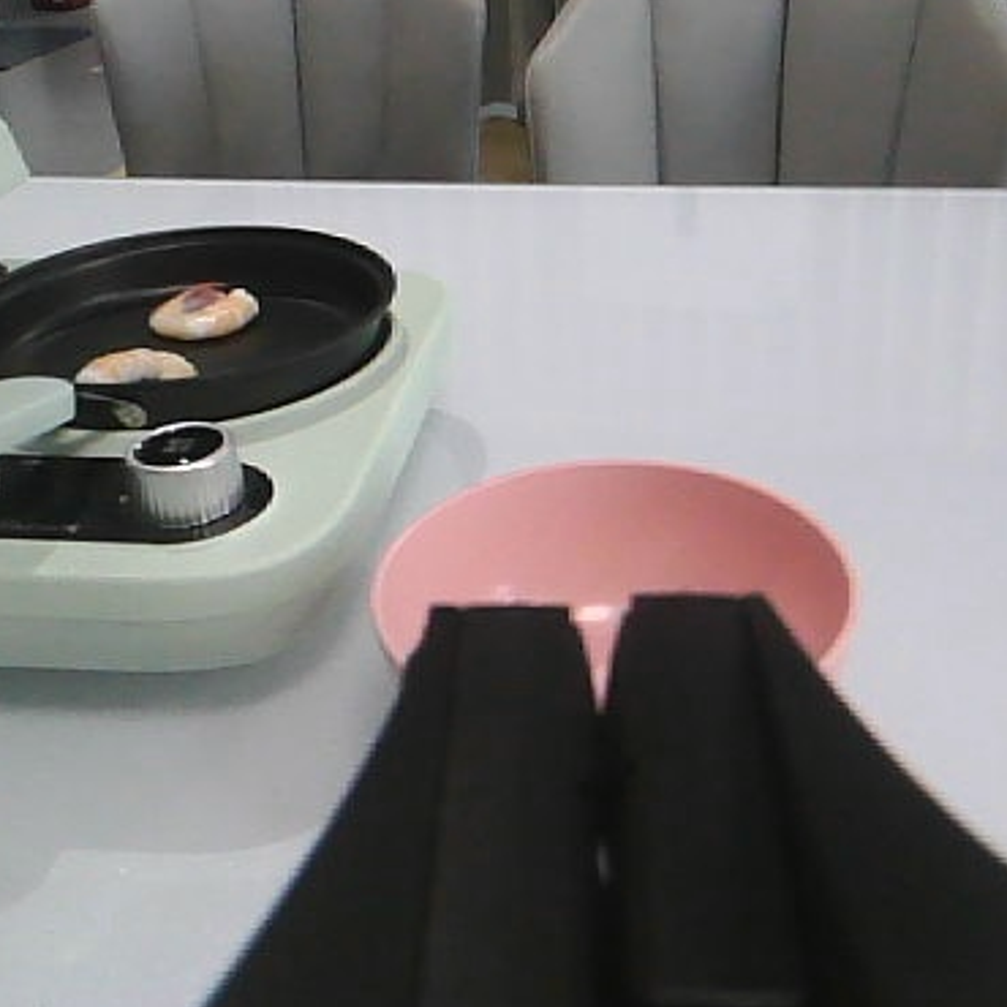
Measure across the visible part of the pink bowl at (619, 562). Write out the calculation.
Actual span ≈ 13.5 cm
Opposite edges: (374, 579), (853, 579)
Span in the image = 853 - 374 = 479 px
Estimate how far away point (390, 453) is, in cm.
46.0
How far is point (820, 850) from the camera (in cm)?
7.7
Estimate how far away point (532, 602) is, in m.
0.41
